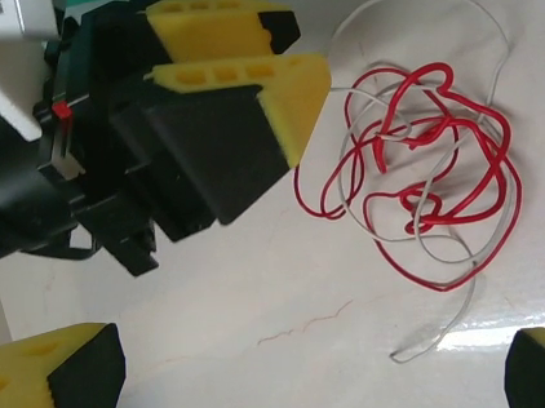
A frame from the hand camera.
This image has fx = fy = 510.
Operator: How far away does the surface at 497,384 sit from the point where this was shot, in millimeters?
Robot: 234 mm.
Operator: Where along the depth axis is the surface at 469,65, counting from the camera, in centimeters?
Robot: 20.8 cm.
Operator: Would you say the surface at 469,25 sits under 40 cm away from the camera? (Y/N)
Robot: Y.
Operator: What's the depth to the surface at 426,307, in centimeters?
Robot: 25.1 cm.
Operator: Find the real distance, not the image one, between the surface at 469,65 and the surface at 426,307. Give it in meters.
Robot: 0.119 m.
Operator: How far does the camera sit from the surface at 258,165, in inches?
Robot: 7.1 in.
